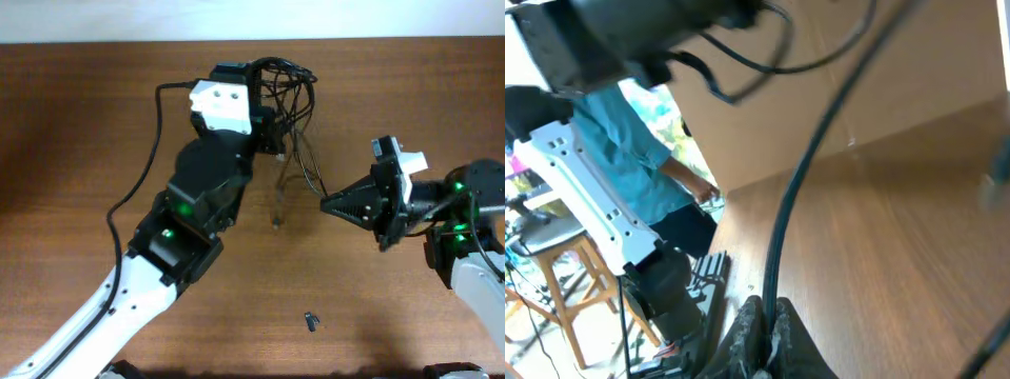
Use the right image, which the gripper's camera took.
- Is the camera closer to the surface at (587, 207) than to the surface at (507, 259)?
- Yes.
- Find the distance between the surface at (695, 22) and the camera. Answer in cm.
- About 16.3 cm.
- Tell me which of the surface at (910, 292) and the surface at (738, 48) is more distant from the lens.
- The surface at (738, 48).
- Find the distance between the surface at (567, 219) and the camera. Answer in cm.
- About 165.5 cm.
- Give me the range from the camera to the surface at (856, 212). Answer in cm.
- About 65.6 cm.
